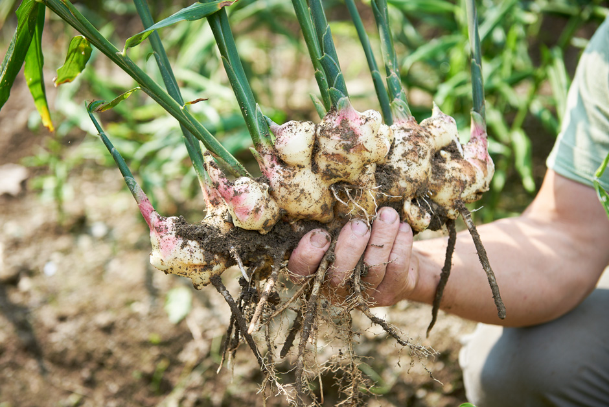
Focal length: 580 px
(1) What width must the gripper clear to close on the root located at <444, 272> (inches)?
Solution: roughly 0.3 in
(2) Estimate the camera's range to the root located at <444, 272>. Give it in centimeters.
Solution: 44.3 cm.
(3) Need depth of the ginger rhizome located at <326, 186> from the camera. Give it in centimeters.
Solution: The ginger rhizome located at <326, 186> sits about 40.9 cm away.
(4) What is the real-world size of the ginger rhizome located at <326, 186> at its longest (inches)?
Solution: Around 9.7 in long.
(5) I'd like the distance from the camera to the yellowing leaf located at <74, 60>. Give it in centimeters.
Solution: Roughly 36.2 cm from the viewpoint.
